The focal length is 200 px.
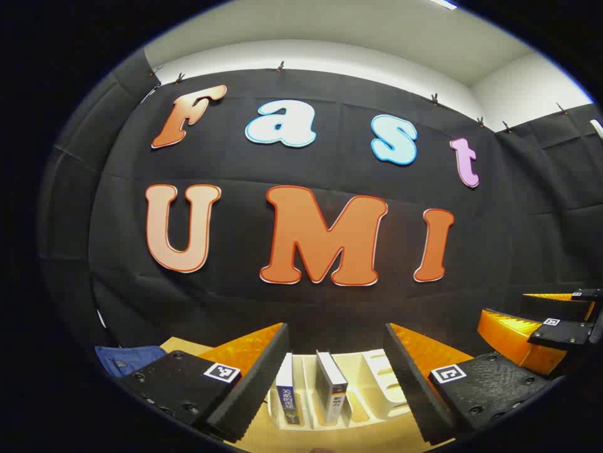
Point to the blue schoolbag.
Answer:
[122,360]

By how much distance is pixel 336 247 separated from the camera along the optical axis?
59.6 centimetres

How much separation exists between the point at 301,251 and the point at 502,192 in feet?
3.363

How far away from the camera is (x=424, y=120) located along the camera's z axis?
2.070 feet

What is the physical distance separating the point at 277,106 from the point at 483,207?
0.987m

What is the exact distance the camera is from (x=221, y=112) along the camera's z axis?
23.92 inches

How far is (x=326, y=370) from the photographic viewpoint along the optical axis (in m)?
0.318

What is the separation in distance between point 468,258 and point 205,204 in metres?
1.030

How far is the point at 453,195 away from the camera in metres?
0.627

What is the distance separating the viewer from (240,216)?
596 mm

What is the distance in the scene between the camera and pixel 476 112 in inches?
24.87

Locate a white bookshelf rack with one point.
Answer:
(382,377)

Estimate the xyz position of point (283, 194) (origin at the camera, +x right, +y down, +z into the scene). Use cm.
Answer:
(-5.5, -10.7, 59.4)

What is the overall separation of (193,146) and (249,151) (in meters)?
0.227

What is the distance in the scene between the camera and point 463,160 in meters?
0.629

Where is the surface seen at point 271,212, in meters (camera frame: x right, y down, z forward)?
(-0.090, -0.048, 0.596)
